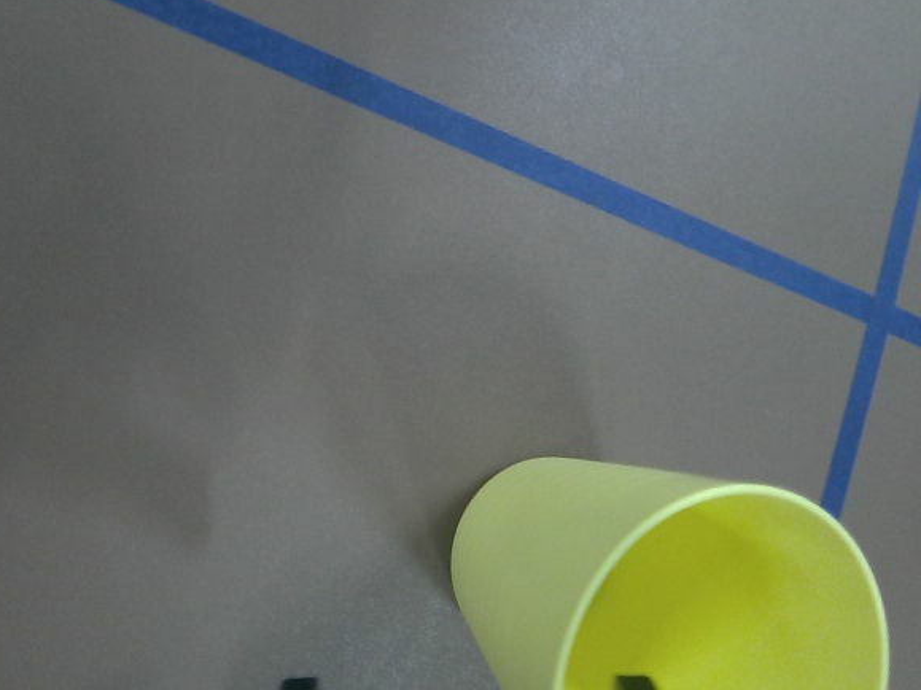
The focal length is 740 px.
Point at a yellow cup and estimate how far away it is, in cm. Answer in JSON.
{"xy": [597, 571], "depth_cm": 13.4}
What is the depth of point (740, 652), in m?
0.176
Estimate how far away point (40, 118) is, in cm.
17.4
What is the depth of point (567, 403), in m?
0.214
